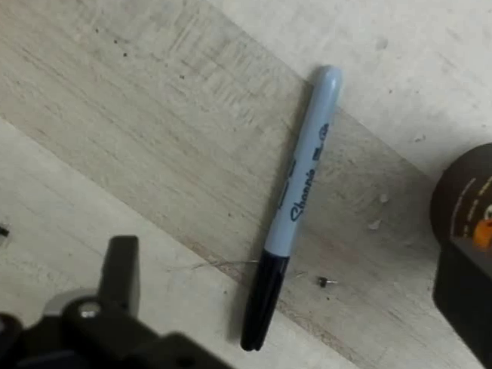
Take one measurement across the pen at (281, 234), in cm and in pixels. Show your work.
True size: about 13.6 cm
Endpoints: (247, 350), (331, 67)
Size in the image = sqrt((331 - 247)^2 + (350 - 67)^2) = 295 px
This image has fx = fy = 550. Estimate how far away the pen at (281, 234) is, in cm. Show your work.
Distance from the camera = focal length * true size / size in the image = 550 * 13.6 / 295 = 25.4 cm
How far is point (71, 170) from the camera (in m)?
0.250
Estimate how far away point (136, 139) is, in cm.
24.8
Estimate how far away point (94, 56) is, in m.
0.239
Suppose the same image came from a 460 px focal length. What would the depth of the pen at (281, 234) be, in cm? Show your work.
Distance from the camera = focal length * true size / size in the image = 460 * 13.6 / 295 = 21.2 cm
